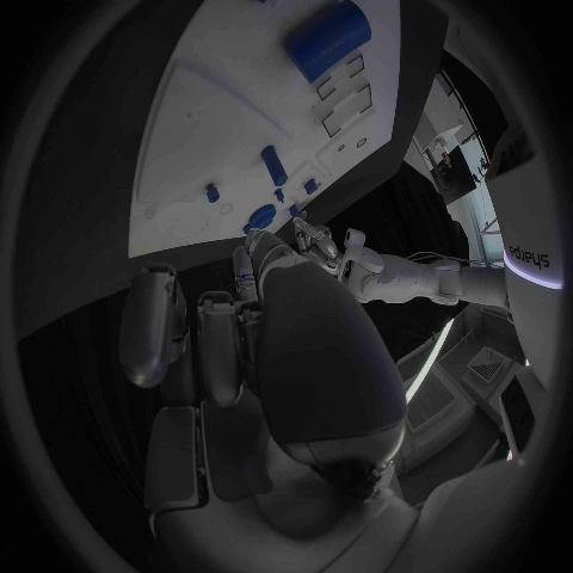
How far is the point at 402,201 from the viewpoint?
1002 mm

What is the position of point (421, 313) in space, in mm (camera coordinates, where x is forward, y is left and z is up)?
(993, -1122, -178)

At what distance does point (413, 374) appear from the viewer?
1.792 m

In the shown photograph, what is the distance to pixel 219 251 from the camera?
376 mm

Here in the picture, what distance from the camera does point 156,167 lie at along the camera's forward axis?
0.310 feet

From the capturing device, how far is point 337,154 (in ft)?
0.778

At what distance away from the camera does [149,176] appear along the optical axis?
9.5 cm

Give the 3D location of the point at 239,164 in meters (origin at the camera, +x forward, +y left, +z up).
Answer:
(0.153, 0.047, 0.107)

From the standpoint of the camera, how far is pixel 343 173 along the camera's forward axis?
332 mm

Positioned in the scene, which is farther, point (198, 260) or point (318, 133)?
point (198, 260)

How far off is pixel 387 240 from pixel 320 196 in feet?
3.020

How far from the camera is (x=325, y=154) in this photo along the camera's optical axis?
8.80 inches

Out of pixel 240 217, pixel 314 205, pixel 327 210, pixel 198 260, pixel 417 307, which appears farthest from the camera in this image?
pixel 417 307

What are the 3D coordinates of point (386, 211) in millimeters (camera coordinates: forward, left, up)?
(1023, -791, 451)

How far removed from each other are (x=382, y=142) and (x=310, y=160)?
19.6cm

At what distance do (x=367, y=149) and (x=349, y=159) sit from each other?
0.048 metres

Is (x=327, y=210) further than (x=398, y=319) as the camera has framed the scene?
No

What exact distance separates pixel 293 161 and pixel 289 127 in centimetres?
6.6

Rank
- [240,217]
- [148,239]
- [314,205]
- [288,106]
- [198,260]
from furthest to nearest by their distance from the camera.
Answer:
[314,205]
[198,260]
[240,217]
[148,239]
[288,106]

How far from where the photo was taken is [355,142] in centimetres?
22.1

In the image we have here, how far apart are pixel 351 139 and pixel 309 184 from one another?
0.106 metres

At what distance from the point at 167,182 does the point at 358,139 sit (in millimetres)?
286

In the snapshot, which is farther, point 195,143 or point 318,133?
point 318,133
